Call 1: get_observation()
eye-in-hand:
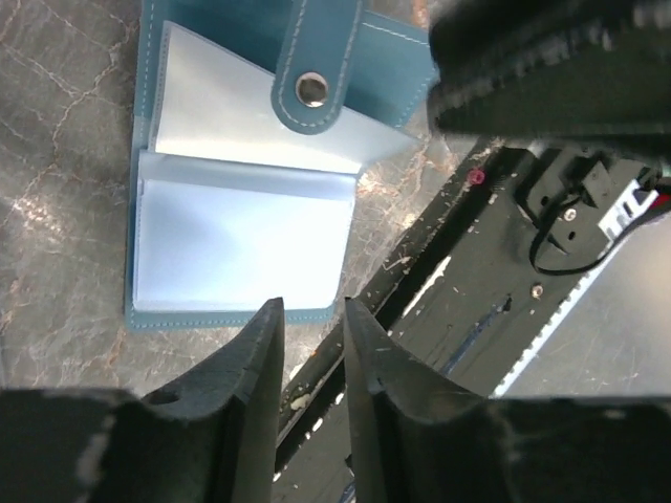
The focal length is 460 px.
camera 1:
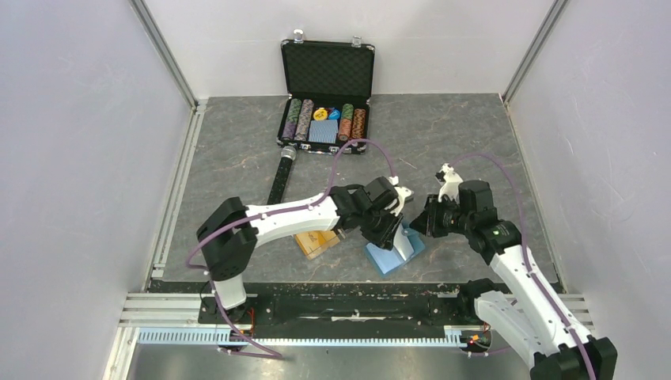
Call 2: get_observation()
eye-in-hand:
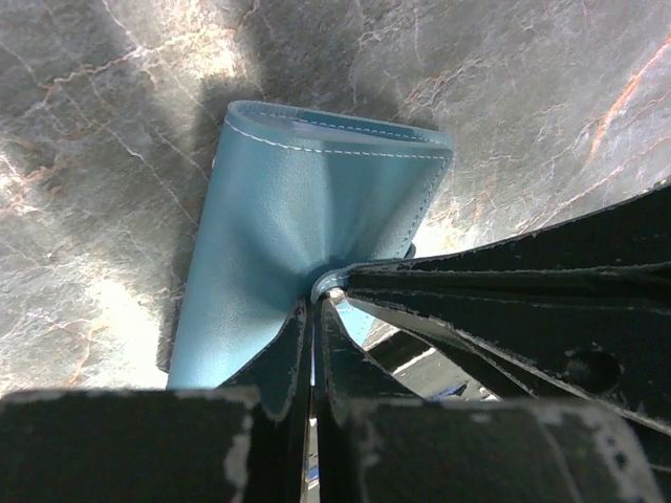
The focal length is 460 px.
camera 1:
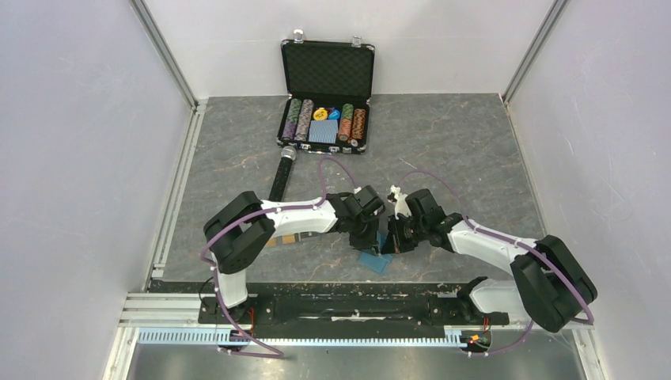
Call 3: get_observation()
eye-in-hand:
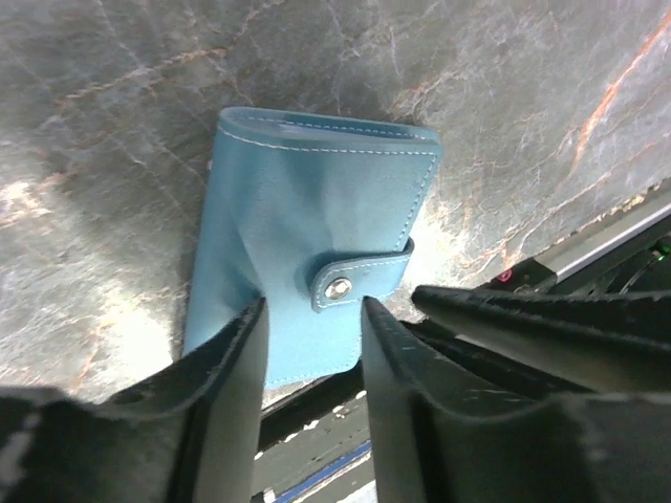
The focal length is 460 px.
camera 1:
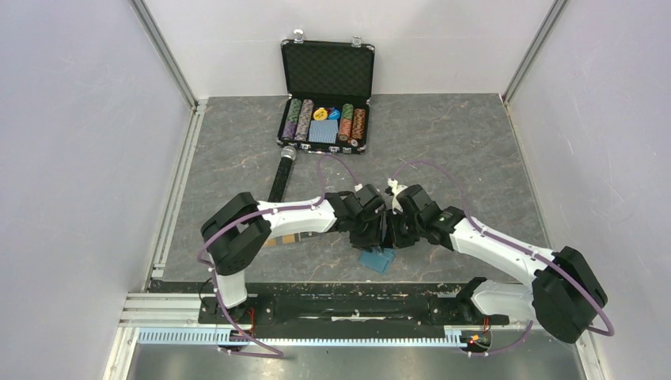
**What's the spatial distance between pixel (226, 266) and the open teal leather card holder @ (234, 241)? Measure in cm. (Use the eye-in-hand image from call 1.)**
1.2

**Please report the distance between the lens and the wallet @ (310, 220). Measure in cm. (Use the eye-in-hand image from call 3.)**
13.4

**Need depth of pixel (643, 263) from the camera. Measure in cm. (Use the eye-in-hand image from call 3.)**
30.1

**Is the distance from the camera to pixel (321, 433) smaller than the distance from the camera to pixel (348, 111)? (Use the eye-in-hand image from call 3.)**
no

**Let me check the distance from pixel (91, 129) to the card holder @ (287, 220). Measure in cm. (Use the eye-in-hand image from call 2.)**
5.3

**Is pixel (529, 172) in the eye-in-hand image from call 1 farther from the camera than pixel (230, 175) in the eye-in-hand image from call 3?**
yes

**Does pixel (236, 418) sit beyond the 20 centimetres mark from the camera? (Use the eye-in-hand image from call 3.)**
no

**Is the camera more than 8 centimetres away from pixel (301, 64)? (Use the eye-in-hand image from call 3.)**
yes

